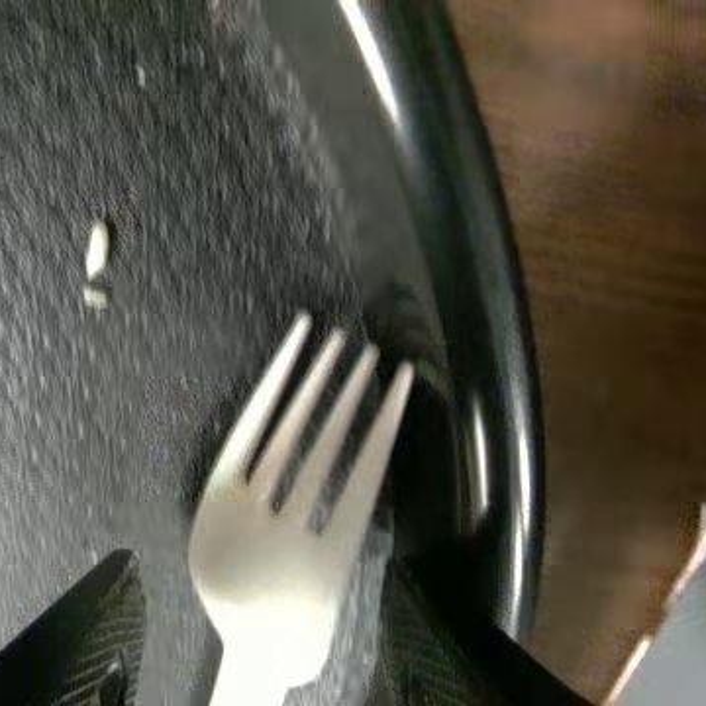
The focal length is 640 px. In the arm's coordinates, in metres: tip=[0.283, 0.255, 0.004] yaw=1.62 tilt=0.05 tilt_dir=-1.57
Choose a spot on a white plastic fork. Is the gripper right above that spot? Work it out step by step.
White plastic fork: pixel (279, 530)
Where the gripper would land: (261, 586)
Offset right in the picture ≈ 0.002 m
Offset up in the picture ≈ 0.009 m
Picture right, in the arm's axes = (cos(yaw), sin(yaw)) = (cos(1.62), sin(1.62)) = (-0.049, 0.999)
Picture up, in the arm's axes = (-sin(yaw), cos(yaw)) = (-0.999, -0.049)
Move = offset right * picture right + offset up * picture up = 0.002 * (-0.049, 0.999) + 0.009 * (-0.999, -0.049) = (-0.009, 0.002) m
New position = tip + move = (0.283, 0.255) + (-0.009, 0.002) = (0.274, 0.257) m
Distance to move = sqrt((-0.009)^2 + 0.002^2) = 0.009 m
Lined up (within 0.02 m)? 0.009 < 0.02, so yes
